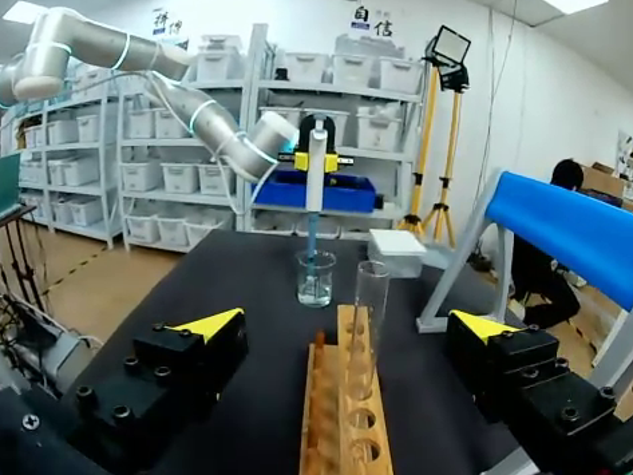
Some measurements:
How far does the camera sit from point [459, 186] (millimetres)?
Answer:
roughly 2325mm
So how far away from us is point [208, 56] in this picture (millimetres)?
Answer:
roughly 1629mm
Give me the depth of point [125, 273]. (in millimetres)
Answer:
roughly 1804mm
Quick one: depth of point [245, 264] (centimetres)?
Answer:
roughly 60.9cm
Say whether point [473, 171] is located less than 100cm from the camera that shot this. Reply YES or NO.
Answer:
NO
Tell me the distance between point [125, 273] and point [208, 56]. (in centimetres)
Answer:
roughly 171.3cm
